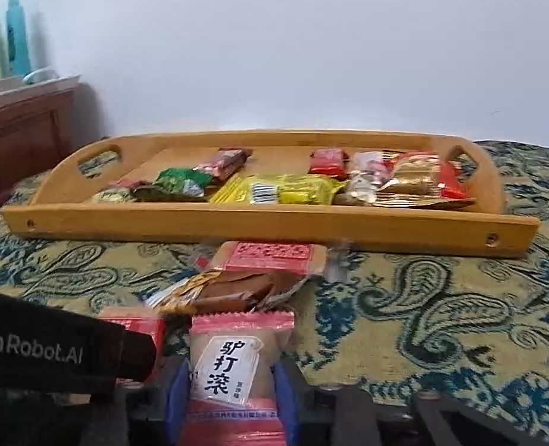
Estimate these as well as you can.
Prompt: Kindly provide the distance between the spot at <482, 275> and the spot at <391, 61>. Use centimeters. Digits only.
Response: 50.6

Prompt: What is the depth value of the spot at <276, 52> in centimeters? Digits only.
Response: 67.8

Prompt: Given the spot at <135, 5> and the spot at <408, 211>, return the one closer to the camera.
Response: spot at <408, 211>

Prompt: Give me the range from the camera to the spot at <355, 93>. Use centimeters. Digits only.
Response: 68.3

